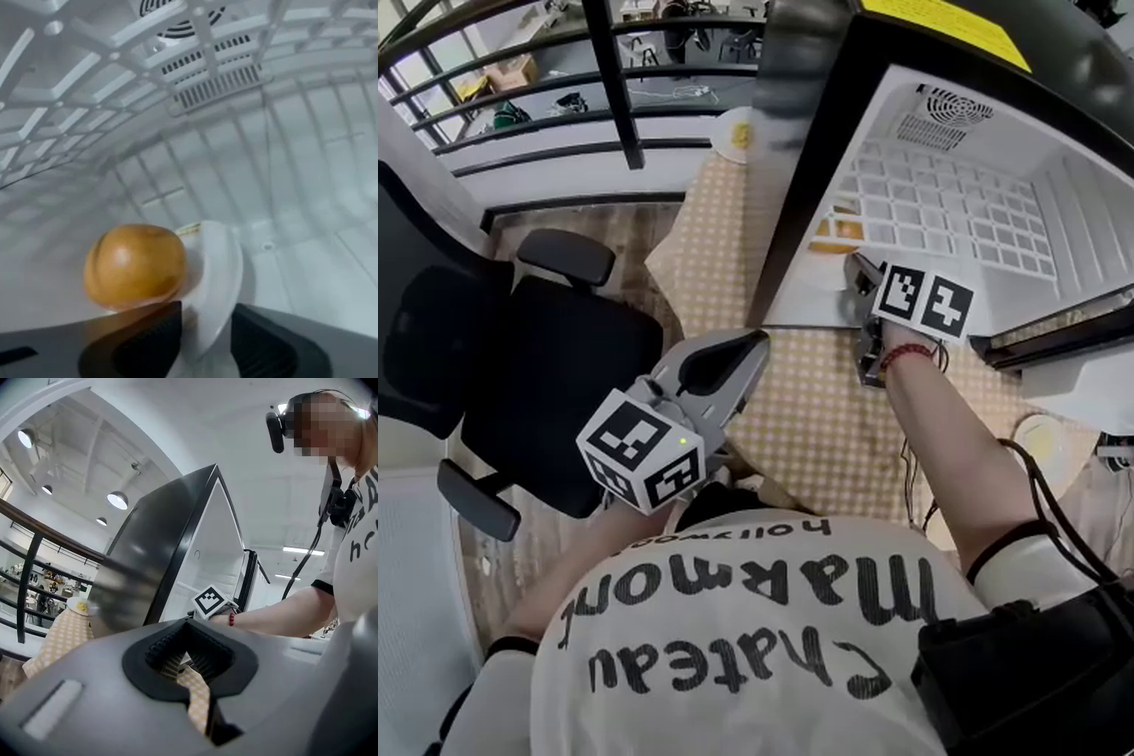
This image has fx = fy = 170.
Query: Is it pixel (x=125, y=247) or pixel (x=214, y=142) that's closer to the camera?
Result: pixel (x=125, y=247)
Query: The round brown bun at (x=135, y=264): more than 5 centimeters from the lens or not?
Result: yes
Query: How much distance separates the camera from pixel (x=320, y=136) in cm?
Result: 14.5 centimeters
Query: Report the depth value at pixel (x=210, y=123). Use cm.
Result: 16.9 centimeters
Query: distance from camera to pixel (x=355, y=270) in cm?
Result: 8.5 centimeters
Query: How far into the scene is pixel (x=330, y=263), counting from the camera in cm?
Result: 10.3 centimeters
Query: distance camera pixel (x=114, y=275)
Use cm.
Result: 10.4 centimeters
